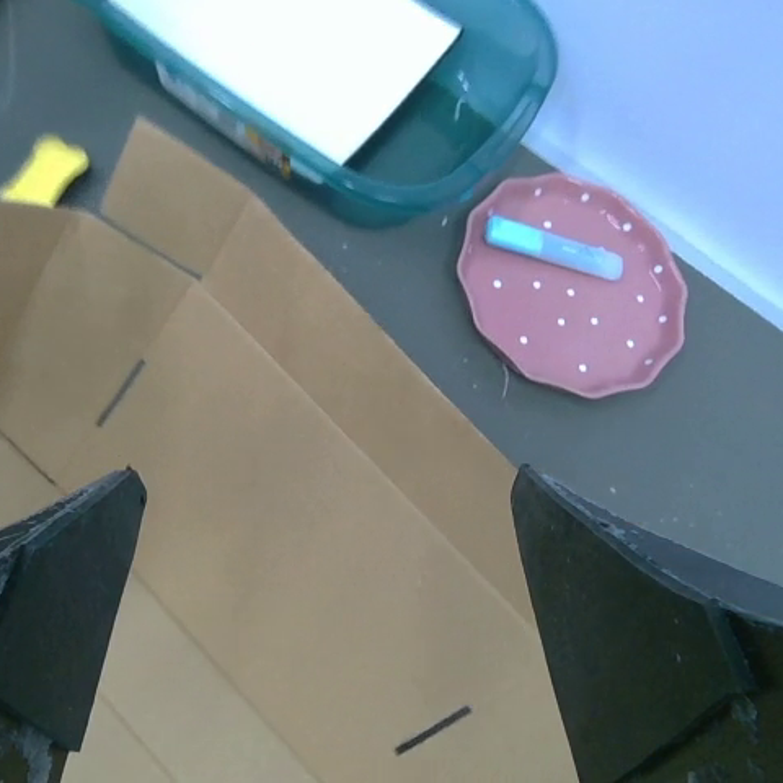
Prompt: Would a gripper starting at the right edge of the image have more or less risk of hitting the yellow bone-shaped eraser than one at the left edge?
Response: less

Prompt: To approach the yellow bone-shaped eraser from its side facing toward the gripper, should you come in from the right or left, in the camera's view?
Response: right

